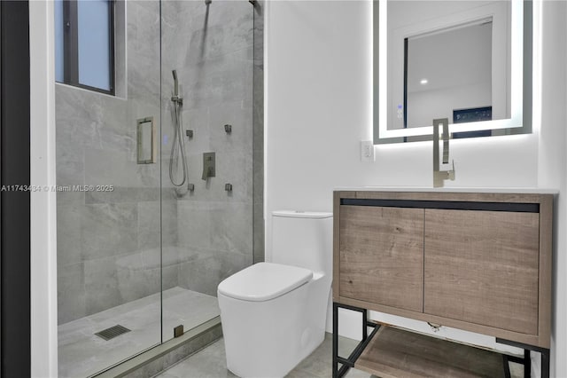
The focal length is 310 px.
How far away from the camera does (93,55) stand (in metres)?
1.85

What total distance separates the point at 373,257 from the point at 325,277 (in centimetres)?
50

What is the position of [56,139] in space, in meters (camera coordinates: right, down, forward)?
(-1.03, -0.22, 1.42)

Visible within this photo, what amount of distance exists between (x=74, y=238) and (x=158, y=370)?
81 cm

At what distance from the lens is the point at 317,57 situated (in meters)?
1.97

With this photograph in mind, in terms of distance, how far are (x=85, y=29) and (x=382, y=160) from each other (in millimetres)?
1839

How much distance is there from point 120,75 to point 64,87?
420 millimetres

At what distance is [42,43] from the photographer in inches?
48.9

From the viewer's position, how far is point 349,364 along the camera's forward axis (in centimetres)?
137

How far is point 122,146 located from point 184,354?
48.9 inches

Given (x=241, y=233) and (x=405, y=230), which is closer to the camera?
(x=405, y=230)

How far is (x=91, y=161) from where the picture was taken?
1.79 meters

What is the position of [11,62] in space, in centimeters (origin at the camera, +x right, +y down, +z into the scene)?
(-102, -48, 117)

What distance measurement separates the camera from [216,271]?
2.20 metres

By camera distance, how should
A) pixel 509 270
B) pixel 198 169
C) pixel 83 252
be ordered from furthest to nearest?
pixel 198 169 > pixel 83 252 > pixel 509 270

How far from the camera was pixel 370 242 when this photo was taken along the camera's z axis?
1324 mm

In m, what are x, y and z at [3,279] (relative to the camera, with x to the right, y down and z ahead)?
(-1.05, 0.34, 1.16)

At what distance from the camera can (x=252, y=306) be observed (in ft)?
4.39

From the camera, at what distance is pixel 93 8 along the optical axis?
1821 millimetres

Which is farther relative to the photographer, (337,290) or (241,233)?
(241,233)

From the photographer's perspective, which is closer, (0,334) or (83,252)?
(0,334)

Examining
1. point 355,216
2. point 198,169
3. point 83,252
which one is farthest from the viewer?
point 198,169

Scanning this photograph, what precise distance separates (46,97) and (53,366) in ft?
3.62
